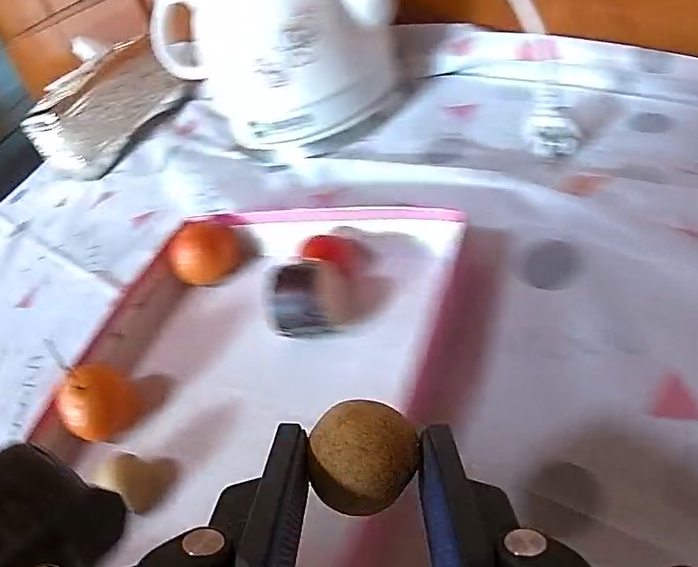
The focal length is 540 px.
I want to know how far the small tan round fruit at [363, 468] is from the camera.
10.4 cm.
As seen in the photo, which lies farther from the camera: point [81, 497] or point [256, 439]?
Point [256, 439].
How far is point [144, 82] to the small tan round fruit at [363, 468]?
57.2 cm.
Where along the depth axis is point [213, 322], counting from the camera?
29.7 cm.
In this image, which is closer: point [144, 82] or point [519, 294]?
Point [519, 294].
